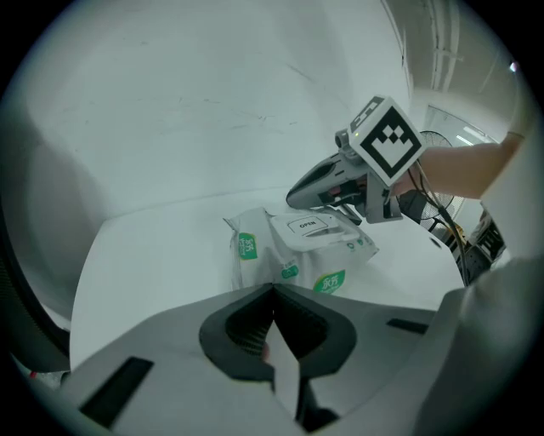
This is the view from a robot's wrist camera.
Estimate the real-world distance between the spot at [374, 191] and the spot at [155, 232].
Roughly 0.307 m

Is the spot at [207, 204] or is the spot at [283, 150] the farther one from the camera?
The spot at [283, 150]

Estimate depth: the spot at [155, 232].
Roughly 0.158 m

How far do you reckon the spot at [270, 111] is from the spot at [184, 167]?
Roughly 0.214 m

